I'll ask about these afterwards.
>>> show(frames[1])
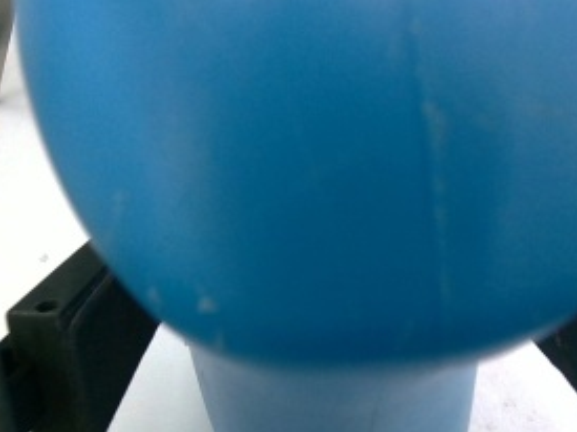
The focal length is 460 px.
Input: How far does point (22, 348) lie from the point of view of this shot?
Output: 6.2 cm
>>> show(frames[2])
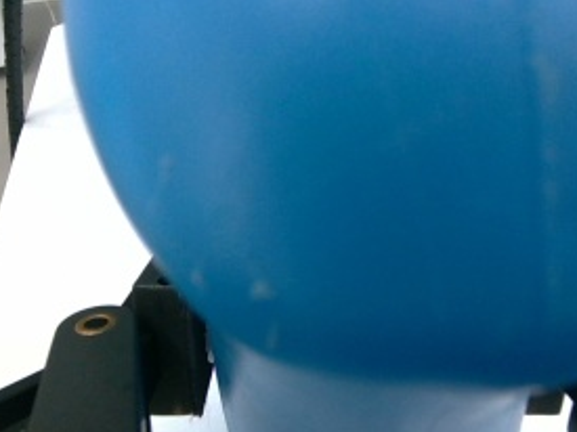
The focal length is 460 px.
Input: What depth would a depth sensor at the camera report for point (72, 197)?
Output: 27.4 cm
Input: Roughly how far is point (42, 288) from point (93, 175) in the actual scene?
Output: 9.5 cm
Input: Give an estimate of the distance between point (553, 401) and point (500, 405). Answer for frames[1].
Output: 1.9 cm
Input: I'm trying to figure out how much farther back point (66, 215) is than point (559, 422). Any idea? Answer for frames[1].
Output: 9.7 cm
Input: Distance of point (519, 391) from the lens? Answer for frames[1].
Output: 16.2 cm
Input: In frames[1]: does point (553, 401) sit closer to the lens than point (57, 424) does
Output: No
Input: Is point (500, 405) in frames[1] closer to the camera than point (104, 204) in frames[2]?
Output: Yes
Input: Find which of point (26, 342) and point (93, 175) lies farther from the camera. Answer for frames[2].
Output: Point (93, 175)
